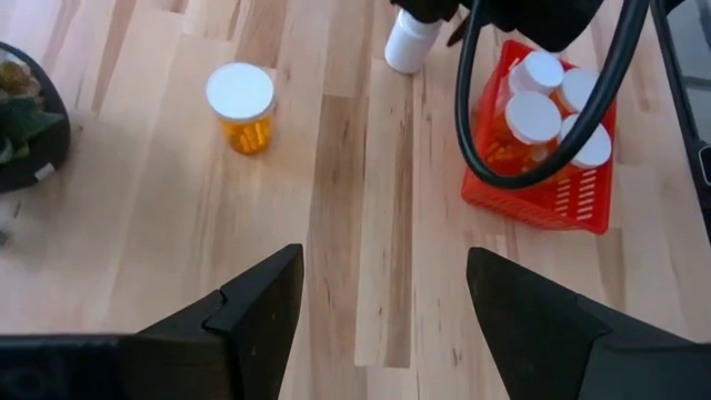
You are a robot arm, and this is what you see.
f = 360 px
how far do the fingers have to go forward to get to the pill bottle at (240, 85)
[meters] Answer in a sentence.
The approach depth from the fingertips to the pill bottle at (240, 85) is about 0.164 m.

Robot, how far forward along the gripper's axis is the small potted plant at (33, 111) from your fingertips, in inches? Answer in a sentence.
For the fingertips to be even with the small potted plant at (33, 111), the arm must advance 4.4 in.

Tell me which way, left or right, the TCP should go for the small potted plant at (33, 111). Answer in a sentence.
Measured against the claw, the small potted plant at (33, 111) lies left.

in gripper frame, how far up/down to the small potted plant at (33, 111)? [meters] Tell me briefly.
Go 0.035 m up.

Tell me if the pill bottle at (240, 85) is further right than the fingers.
Nope.

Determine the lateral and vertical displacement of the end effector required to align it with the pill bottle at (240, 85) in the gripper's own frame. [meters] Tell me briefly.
Shift 0.092 m left and 0.048 m up.

